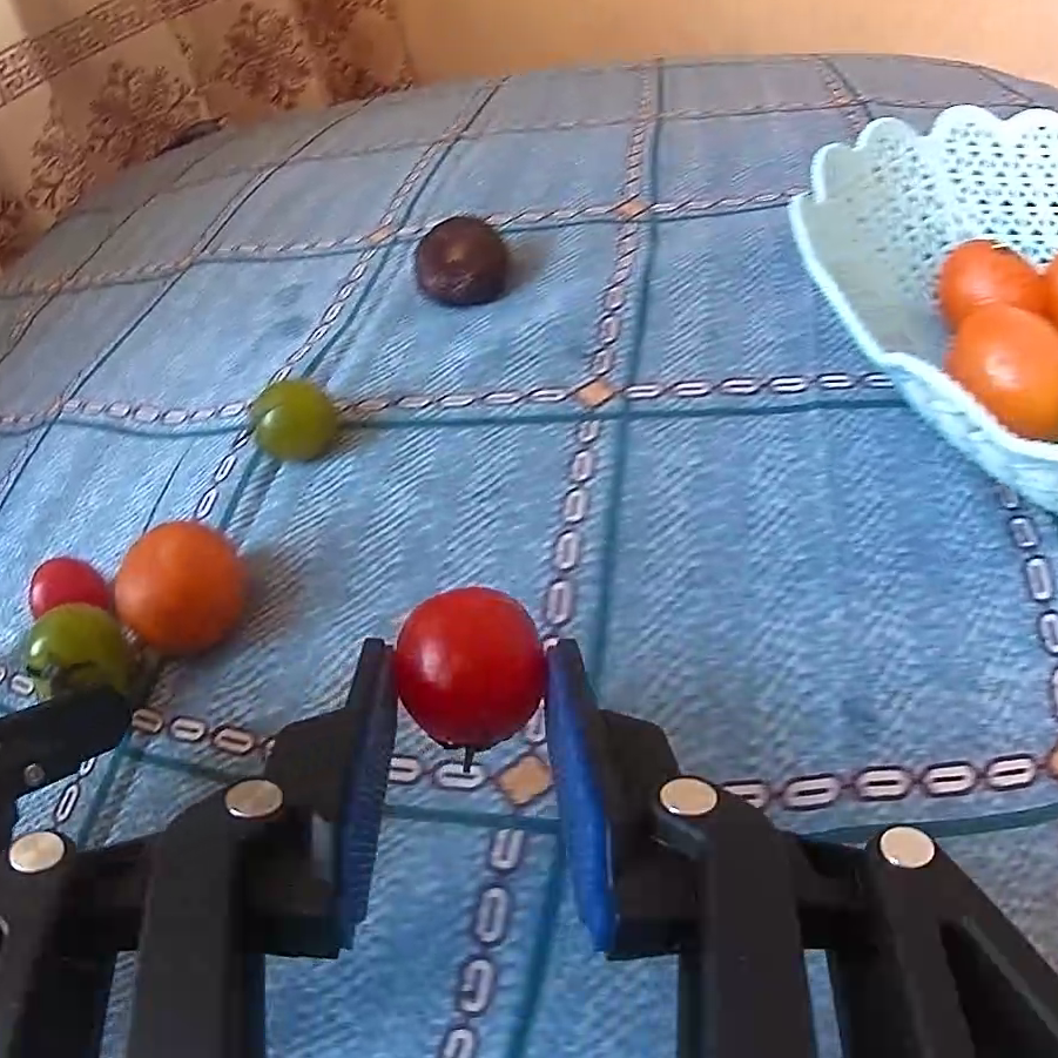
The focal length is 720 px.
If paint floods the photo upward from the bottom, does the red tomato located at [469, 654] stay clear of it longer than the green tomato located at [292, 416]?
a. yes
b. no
b
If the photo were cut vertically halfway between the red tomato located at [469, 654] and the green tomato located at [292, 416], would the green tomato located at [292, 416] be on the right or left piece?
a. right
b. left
b
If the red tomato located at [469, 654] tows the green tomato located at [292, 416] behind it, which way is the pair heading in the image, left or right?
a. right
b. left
a
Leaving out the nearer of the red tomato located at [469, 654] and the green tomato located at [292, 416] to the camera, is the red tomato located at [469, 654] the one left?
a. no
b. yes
a
